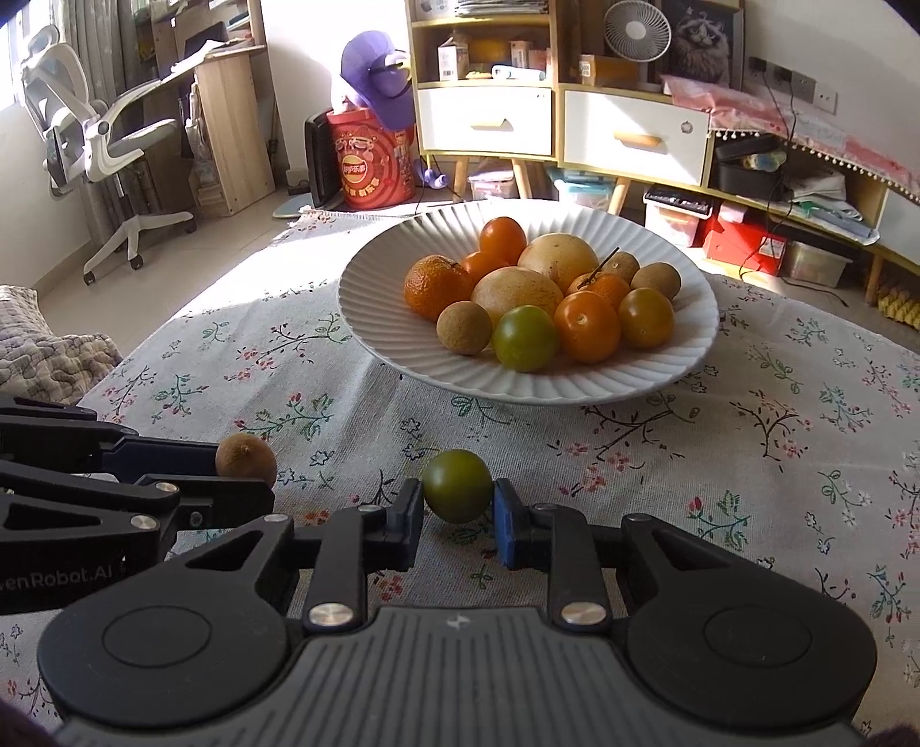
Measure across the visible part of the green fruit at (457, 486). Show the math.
True size ≈ 2.4 cm
Edge pixels: (444, 452), (471, 521)
Size in pixels = √((471 - 444)² + (521 - 452)²) = 74 px
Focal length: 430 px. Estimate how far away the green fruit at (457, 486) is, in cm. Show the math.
Distance = focal length · true size / size in pixels = 430 · 2.4 / 74 = 13.9 cm
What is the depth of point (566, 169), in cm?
99.2
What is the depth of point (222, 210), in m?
1.416
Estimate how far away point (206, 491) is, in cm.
11.3
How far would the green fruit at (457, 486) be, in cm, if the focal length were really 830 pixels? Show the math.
Distance = focal length · true size / size in pixels = 830 · 2.4 / 74 = 26.9 cm
